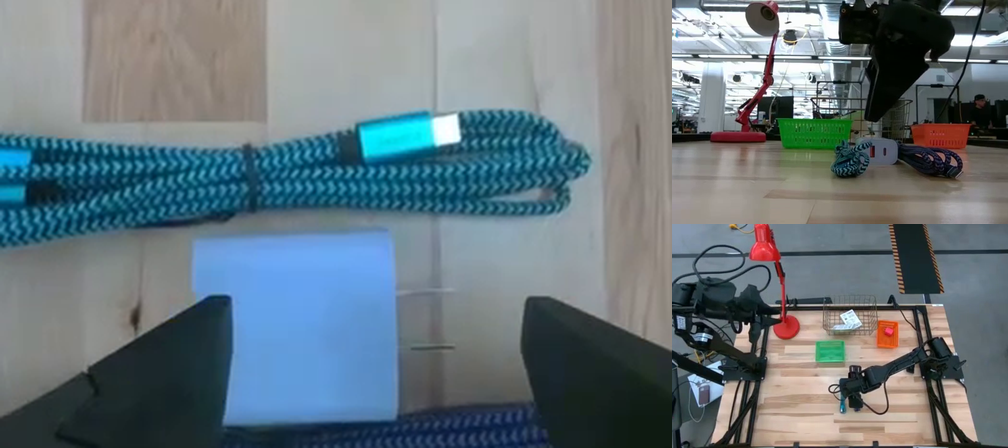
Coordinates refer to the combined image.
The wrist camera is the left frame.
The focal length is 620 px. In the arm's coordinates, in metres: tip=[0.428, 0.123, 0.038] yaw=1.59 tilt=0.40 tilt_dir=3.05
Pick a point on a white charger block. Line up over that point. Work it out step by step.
White charger block: pixel (289, 323)
Where the gripper would land: (365, 303)
Gap right in the picture: about -0.016 m
Gap up in the picture: about -0.005 m
Picture right, in the arm's axes = (cos(yaw), sin(yaw)) = (cos(1.59), sin(1.59)) = (-0.019, 1.000)
Picture up, in the arm's axes = (-sin(yaw), cos(yaw)) = (-1.000, -0.019)
Move = gap right * picture right + gap up * picture up = -0.016 * (-0.019, 1.000) + (-0.005) * (-1.000, -0.019) = (0.005, -0.016) m
Target = tip + move = (0.428, 0.123) + (0.005, -0.016) = (0.433, 0.107) m
Length of the move = sqrt(0.005^2 + (-0.016)^2) = 0.017 m
Lined up before the move (within 0.02 m)? 0.017 < 0.02, so yes
